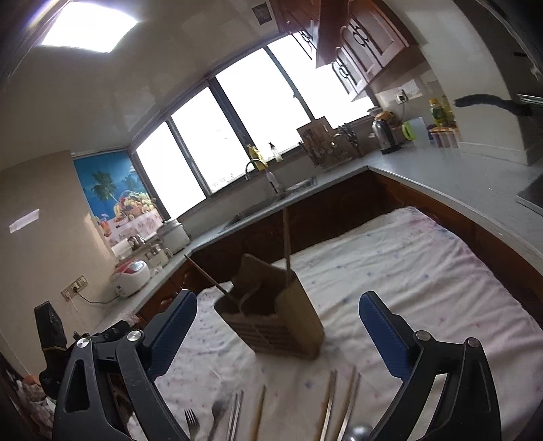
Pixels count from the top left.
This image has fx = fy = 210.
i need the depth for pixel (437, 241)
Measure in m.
0.357 m.

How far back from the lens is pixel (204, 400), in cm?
29.1 cm.

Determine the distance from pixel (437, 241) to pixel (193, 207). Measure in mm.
2223 mm.

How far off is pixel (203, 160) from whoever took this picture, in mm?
2079 mm.

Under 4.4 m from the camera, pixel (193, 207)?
Yes.

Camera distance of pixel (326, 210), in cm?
131.7 cm.

